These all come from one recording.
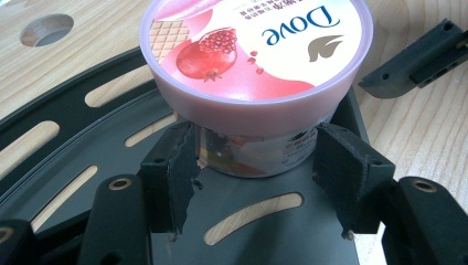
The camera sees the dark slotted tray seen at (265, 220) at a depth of 12.5 centimeters.
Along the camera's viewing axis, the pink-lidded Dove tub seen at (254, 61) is 9.1 centimeters out.
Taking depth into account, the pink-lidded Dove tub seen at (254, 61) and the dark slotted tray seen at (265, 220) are 8.1 centimeters apart.
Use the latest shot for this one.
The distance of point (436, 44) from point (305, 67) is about 6.0 centimeters.
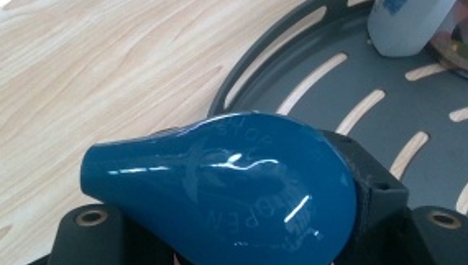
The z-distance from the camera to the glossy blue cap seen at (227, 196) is 7.2 centimeters.
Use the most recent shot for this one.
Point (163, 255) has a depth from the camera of 8.2 centimeters.
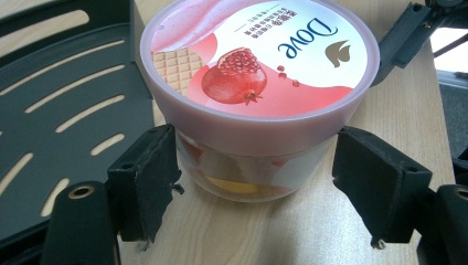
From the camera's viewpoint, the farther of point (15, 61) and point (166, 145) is point (15, 61).
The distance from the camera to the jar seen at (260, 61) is 7.9 centimeters.
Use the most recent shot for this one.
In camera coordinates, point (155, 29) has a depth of 8.8 centimeters.
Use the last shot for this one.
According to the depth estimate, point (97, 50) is 23.5 centimeters from the camera.
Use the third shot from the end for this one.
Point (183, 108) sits 8.2 centimeters from the camera.
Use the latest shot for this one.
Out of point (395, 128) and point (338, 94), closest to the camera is point (338, 94).
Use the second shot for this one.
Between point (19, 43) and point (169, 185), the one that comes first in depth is point (169, 185).
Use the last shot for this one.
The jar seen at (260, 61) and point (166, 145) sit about 4.3 centimeters from each other.
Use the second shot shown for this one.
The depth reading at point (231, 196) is 7.2 centimeters.
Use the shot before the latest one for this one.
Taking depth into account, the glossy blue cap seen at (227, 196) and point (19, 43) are 29.0 centimeters apart.
